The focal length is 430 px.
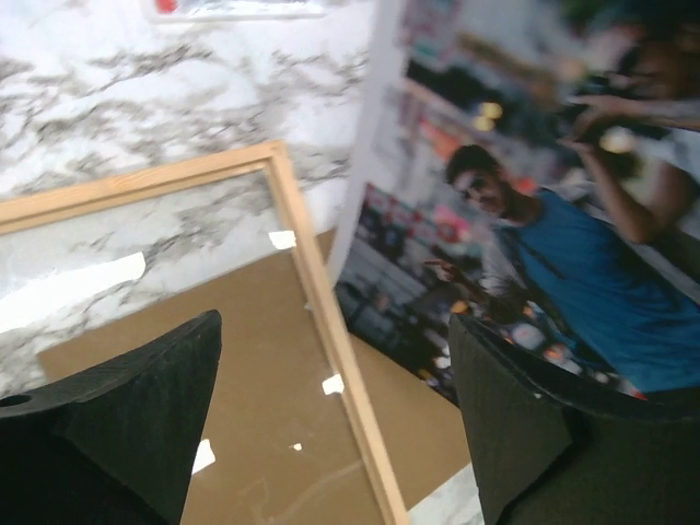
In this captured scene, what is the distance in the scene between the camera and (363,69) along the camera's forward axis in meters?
0.462

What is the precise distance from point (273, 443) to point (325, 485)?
0.227 feet

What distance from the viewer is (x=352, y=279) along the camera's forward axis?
40.6 centimetres

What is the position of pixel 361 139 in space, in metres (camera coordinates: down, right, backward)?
(-0.091, 0.005, -0.304)

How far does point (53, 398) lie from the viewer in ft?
0.251

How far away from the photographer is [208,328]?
136 millimetres

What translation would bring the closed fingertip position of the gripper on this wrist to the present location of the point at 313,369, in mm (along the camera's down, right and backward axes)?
(80, -33, -268)

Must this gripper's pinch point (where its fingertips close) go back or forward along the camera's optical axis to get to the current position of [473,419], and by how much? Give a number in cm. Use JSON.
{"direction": "back", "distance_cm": 2.7}

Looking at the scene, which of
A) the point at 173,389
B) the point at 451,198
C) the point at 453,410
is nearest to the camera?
the point at 173,389

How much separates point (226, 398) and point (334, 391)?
10.3cm

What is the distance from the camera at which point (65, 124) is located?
0.343 metres

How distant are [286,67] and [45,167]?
9.13 inches

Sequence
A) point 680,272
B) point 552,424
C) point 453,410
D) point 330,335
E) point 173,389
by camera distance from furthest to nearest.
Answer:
point 453,410
point 330,335
point 680,272
point 173,389
point 552,424

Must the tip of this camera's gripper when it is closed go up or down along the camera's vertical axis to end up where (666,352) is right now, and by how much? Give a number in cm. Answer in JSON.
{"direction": "down", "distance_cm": 3.0}

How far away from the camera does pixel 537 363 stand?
98 millimetres

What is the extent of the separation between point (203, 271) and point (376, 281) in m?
0.154

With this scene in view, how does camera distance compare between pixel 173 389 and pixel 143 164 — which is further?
pixel 143 164

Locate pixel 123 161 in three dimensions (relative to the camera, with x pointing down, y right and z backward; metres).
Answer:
(-0.090, -0.195, -0.360)

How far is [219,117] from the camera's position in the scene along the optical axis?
1.297 feet

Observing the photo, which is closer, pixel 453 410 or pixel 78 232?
pixel 78 232

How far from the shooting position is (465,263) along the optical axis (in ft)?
1.009

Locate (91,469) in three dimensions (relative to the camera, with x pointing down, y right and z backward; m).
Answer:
(0.036, -0.047, -0.076)

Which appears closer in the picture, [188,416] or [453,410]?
[188,416]

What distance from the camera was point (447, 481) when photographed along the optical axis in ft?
1.569

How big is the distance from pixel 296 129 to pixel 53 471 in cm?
39.8

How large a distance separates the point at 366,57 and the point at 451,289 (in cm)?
28.6

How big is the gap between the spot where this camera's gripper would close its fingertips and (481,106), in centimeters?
15.2
